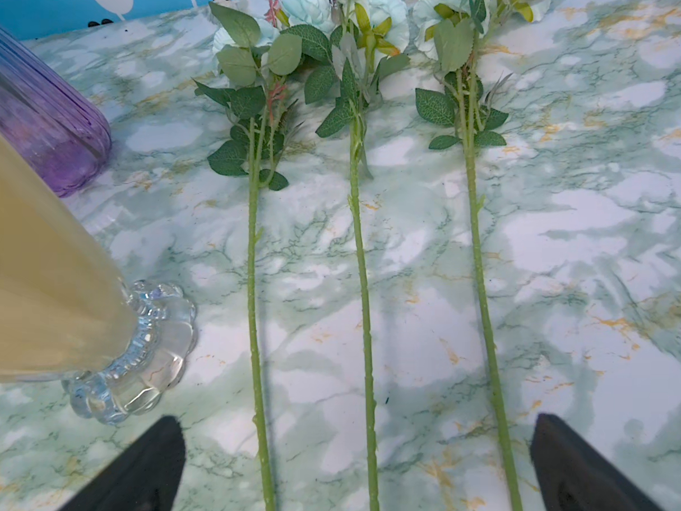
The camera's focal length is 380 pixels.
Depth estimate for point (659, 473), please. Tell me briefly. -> The range from the camera to point (659, 473) is 0.195 m.
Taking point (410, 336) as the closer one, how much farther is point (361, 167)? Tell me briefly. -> With point (410, 336) set to zero depth, point (361, 167) sits at 0.076 m.
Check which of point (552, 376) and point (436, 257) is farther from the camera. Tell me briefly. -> For point (552, 376) versus point (436, 257), the deeper object is point (436, 257).
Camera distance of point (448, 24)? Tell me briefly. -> The camera sees point (448, 24) at a depth of 0.330 m.
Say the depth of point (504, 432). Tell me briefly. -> The estimated depth of point (504, 432) from the camera is 0.212 m.
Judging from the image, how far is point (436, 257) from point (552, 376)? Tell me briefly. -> Between point (436, 257) and point (552, 376), the distance is 0.097 m.
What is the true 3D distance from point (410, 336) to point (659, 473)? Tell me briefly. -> The vector from point (410, 336) to point (659, 473) has a length of 0.137 m.
